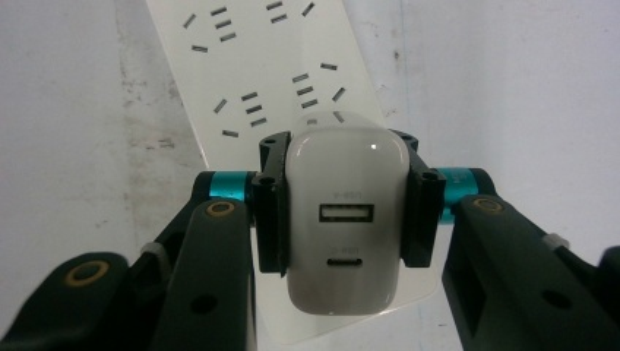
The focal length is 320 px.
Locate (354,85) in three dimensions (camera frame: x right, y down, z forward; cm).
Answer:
(2.1, -4.2, 14.8)

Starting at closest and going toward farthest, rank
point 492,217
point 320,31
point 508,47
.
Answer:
point 492,217
point 320,31
point 508,47

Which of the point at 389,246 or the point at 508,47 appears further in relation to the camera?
the point at 508,47

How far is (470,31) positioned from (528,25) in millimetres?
33

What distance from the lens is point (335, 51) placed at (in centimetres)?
14.8

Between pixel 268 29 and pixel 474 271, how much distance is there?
0.429ft

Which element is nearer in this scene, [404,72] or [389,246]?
[389,246]

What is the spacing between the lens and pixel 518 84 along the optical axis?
0.583ft

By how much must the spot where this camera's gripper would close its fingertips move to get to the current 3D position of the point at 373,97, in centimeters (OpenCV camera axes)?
(2.1, -4.3, 3.6)

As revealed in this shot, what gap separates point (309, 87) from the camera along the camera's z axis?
0.486 feet

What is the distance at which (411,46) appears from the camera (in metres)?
0.177

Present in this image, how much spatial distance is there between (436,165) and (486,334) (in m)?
0.129

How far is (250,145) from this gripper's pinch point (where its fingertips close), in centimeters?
5.5

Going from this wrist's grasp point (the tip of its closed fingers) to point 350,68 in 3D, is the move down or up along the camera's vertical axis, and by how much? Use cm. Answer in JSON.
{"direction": "up", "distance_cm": 5.6}

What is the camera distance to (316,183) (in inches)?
3.42

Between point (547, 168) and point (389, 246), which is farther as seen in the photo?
point (547, 168)

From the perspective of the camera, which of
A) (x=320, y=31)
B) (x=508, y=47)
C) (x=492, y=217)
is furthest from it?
(x=508, y=47)

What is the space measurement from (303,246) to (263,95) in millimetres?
83

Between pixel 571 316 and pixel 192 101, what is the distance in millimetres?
149

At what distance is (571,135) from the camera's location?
7.02 inches

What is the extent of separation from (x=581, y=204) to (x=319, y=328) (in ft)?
0.533

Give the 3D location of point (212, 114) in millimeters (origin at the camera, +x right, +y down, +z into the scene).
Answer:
(-45, -28, 149)

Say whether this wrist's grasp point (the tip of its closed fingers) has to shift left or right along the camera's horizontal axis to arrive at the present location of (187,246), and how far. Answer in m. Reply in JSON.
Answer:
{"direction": "left", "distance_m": 0.033}

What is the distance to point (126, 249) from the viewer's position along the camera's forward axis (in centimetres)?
18.0

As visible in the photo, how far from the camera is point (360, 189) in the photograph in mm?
87

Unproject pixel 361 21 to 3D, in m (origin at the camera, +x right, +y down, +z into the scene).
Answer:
(0.029, -0.086, 0.177)

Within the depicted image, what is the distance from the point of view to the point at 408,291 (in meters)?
0.150
